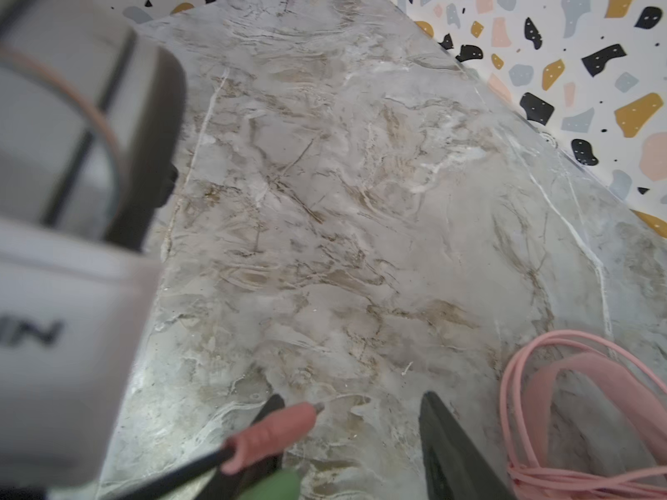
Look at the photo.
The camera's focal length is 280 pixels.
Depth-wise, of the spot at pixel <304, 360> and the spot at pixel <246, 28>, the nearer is the spot at pixel <304, 360>.
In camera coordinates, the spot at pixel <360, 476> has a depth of 24.8 centimeters.
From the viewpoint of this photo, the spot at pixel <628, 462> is 25.7 centimeters away.
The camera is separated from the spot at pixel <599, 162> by 40.6 centimeters.
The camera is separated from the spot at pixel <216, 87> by 41.9 centimeters.
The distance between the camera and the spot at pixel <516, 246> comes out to 34.3 centimeters.
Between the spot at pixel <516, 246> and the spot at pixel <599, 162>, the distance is 22.8 centimeters.
